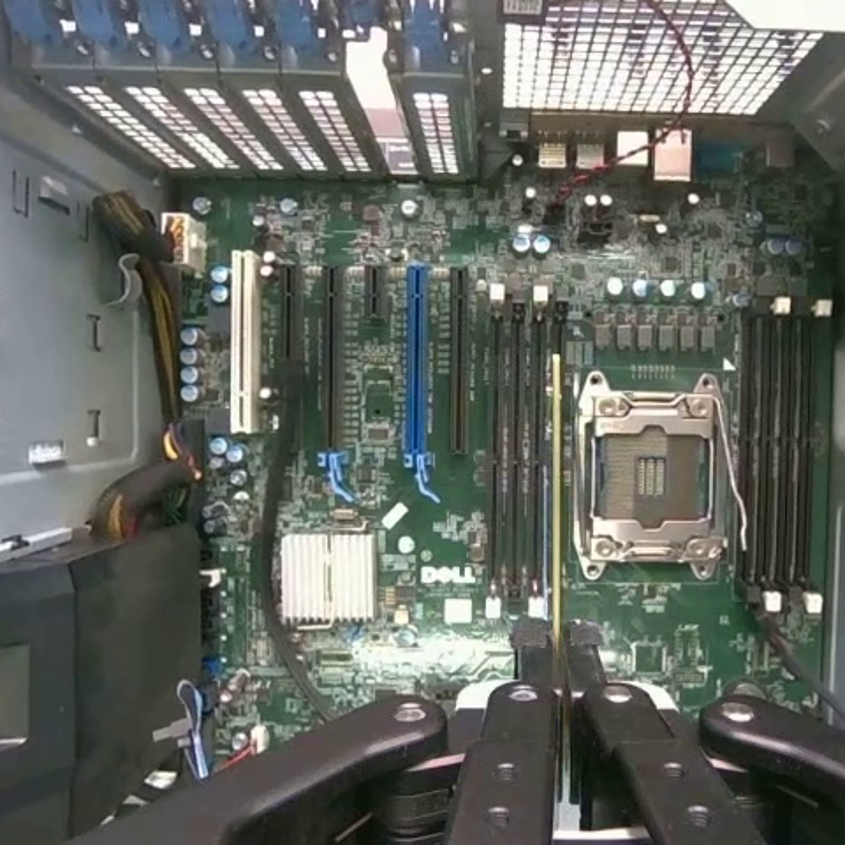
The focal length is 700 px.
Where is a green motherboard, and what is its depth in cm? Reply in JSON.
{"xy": [426, 303], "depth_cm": 33.6}
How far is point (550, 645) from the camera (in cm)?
14.0
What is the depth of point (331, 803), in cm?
8.7
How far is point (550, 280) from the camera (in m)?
0.340
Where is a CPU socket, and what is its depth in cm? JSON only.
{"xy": [646, 444], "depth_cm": 34.4}
